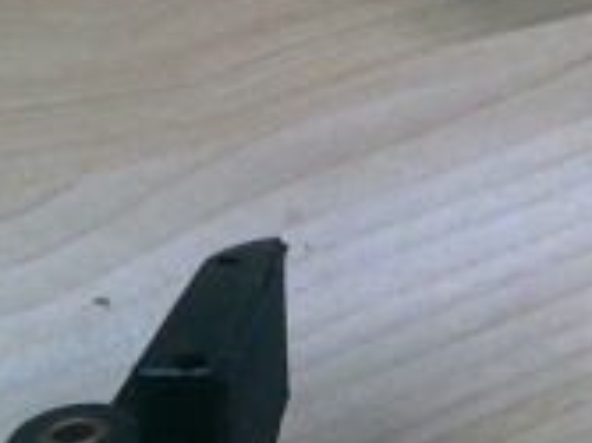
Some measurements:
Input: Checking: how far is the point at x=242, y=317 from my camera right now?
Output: 8.4 cm
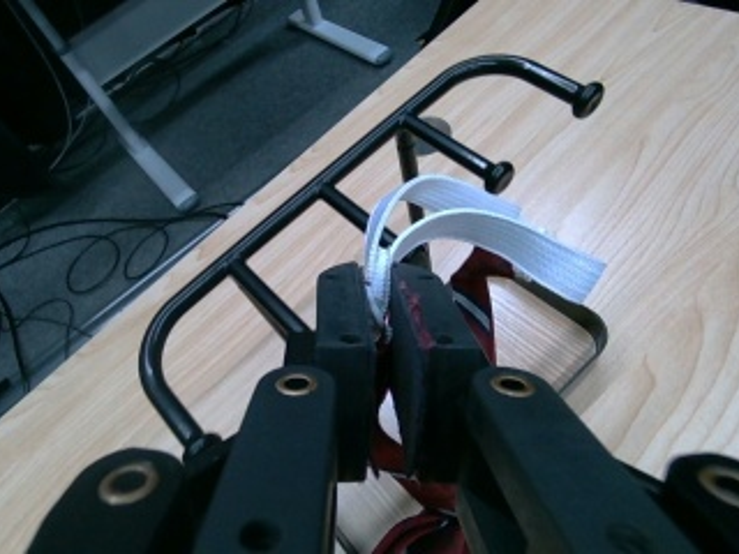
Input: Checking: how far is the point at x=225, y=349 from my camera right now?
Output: 38.3 cm
